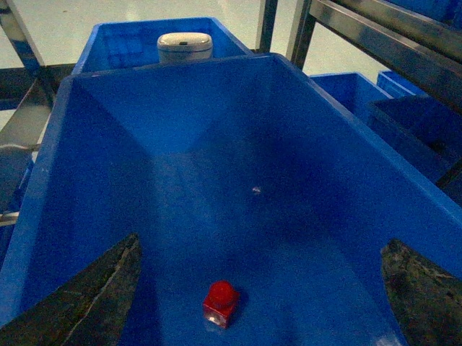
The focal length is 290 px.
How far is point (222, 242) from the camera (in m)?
0.415
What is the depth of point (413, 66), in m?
0.518
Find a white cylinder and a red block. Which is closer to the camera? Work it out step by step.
White cylinder: at (185, 47), depth ≈ 67.7 cm
Red block: at (220, 305), depth ≈ 29.8 cm
Comparison: 29.8 < 67.7
Answer: red block
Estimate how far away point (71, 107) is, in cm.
37.6
